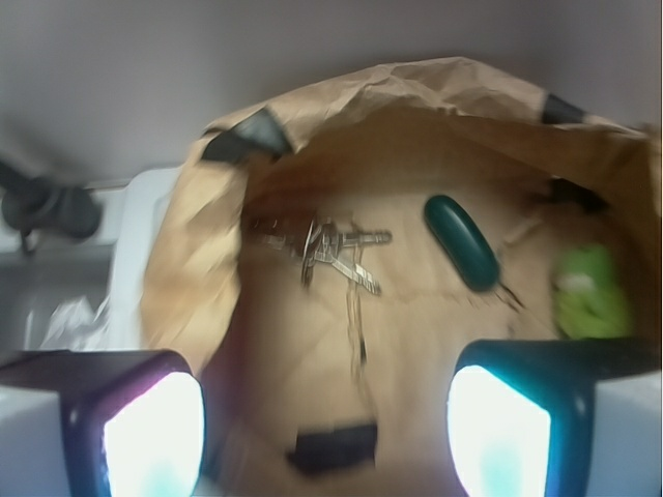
From the camera's viewpoint, is the keys closer in than the point at [144, 279]?
=> No.
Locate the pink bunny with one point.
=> This image doesn't seem to have a pink bunny in it.
i need the depth for the point at [140, 79]
No need to be exact. Tell me briefly.
=> Somewhere near 19 cm.
Of the point at [352, 170] and the point at [252, 81], which sits deeper in the scene? Tell me briefly.
=> Looks like the point at [352, 170].
